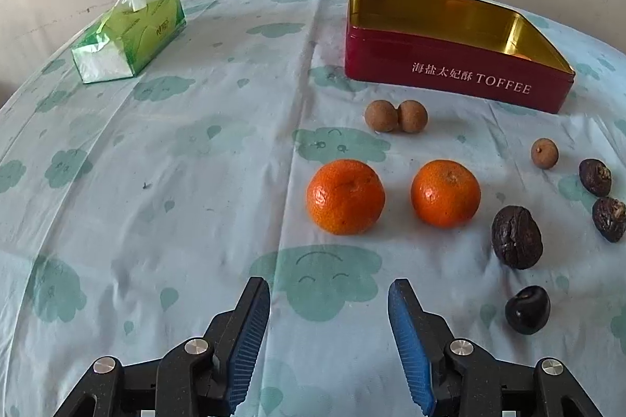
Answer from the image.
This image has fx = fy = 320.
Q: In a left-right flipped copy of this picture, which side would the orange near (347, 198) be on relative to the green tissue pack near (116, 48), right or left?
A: left
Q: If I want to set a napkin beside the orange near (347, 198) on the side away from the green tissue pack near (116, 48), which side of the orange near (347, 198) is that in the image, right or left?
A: right
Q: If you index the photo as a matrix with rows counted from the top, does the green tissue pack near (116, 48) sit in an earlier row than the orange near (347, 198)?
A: yes
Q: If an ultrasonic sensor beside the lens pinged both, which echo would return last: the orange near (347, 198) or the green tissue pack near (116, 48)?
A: the green tissue pack
